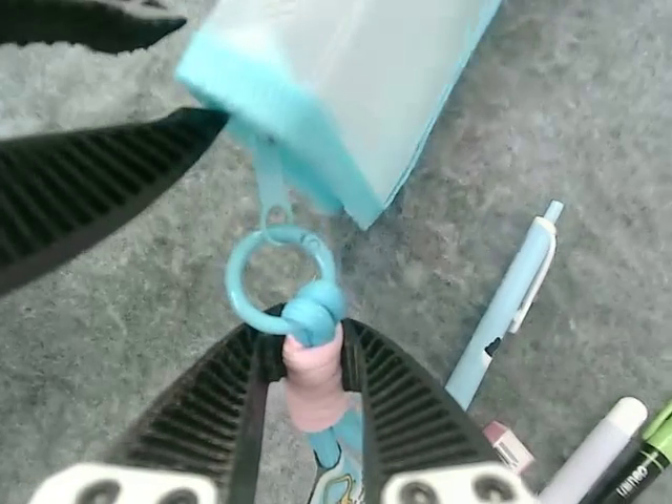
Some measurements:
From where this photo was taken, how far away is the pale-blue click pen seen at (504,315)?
approx. 19.8 centimeters
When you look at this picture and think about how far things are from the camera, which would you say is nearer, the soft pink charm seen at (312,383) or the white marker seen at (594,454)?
the soft pink charm
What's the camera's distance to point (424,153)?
approx. 20.1 centimeters
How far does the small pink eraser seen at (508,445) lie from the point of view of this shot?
approx. 18.5 centimeters
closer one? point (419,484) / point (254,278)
point (419,484)
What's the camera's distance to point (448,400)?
approx. 9.8 centimeters
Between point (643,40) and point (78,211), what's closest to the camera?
point (78,211)
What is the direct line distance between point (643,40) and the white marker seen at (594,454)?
approx. 18.6 centimeters
